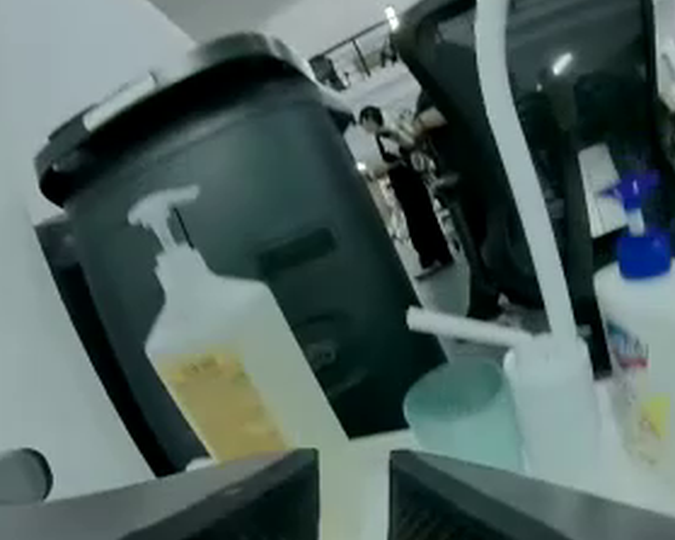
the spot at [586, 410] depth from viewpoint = 196 millimeters.
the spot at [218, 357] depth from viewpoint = 243 millimeters.
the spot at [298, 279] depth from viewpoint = 543 millimeters.
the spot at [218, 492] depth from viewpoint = 74 millimeters.
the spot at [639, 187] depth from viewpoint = 156 millimeters.
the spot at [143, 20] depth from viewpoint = 2473 millimeters.
